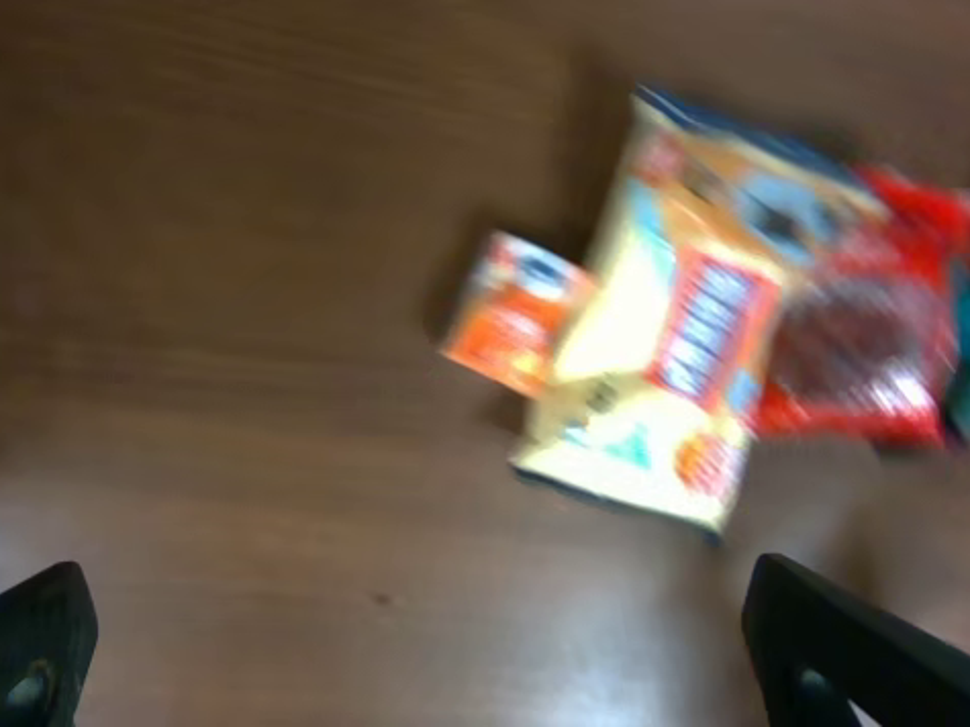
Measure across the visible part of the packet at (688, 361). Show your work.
Real size: about 21.1 cm
Opposite edges: (639, 507), (766, 136)
Size in the image = sqrt((766 - 639)^2 + (507 - 136)^2) = 392 px
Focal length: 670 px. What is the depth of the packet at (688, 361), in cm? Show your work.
Depth = focal length * real size / size in the image = 670 * 21.1 / 392 = 36.1 cm
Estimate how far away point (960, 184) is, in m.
0.406
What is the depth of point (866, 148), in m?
0.396
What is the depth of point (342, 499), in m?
0.382
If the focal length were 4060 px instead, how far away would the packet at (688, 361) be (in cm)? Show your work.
Depth = focal length * real size / size in the image = 4060 * 21.1 / 392 = 218.5 cm
